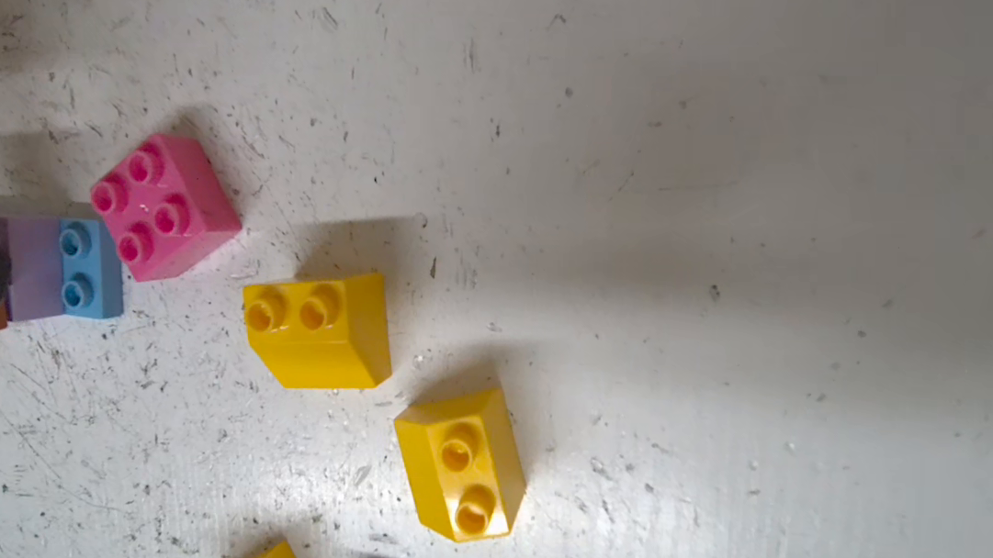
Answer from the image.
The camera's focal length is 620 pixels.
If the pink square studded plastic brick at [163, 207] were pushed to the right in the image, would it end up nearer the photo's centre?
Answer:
yes
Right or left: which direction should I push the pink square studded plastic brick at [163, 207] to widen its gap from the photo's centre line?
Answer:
left
